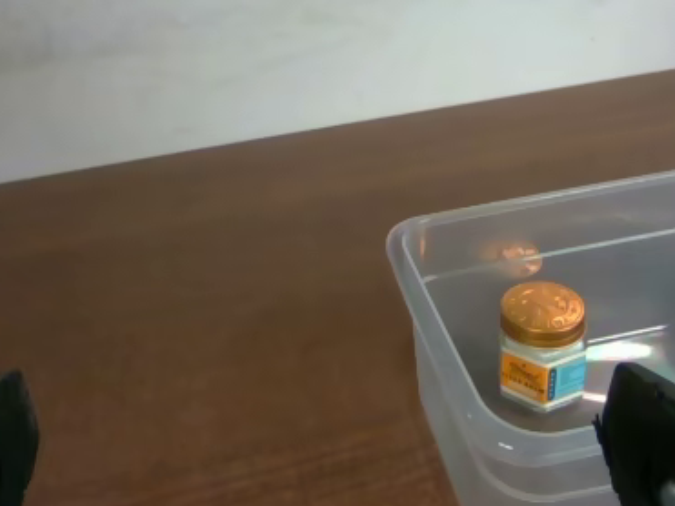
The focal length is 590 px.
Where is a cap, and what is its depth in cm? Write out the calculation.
Position in the image: (543, 306)
Edge pixels: (503, 314), (584, 314)
Size in pixels = 584 - 503 = 81 px
True size: about 3.7 cm
Depth = focal length * true size / size in pixels = 590 * 3.7 / 81 = 27.0 cm
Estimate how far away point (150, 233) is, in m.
0.488
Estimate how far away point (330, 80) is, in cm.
61.9
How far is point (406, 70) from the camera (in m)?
0.629
